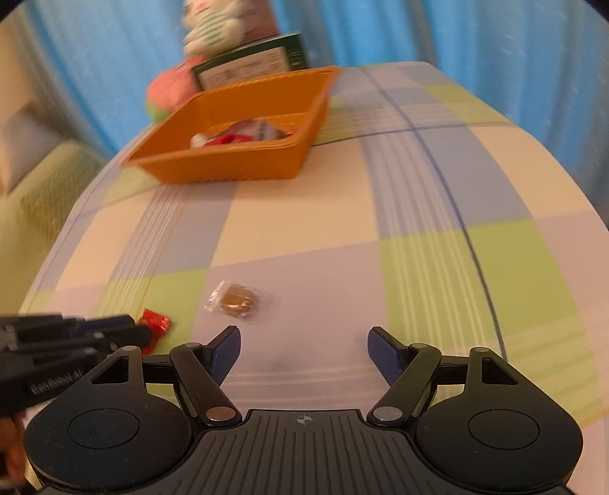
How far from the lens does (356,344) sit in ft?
0.566

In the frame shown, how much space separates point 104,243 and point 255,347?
0.297m

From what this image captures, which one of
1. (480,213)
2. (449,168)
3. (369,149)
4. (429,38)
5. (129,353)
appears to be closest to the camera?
(129,353)

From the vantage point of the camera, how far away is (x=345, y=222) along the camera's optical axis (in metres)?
0.241

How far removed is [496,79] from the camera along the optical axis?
0.504m

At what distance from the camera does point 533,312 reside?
0.146m

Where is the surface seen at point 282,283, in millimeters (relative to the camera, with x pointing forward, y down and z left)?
(217, 15, 17)

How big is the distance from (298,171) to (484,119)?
10.81 inches

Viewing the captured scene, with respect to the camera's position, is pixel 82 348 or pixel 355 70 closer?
pixel 82 348

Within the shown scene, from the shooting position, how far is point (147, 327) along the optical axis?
0.621 feet

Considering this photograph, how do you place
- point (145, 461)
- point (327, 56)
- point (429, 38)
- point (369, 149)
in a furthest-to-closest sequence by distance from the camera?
point (327, 56)
point (429, 38)
point (369, 149)
point (145, 461)

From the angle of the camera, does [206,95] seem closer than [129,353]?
No

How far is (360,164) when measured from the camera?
288mm

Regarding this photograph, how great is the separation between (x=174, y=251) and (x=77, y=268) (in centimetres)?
19.6

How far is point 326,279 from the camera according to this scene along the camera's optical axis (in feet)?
0.687

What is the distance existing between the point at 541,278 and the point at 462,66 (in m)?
0.719

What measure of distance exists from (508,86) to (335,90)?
1.634 ft

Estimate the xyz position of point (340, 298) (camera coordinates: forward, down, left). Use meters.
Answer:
(0.197, 0.024, -0.025)

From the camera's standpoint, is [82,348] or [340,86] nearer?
[82,348]

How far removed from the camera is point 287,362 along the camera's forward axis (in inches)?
6.93

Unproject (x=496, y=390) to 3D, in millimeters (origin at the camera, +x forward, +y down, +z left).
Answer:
(57, 34, -51)

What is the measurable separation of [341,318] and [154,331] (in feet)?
0.480

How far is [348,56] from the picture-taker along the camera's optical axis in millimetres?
630
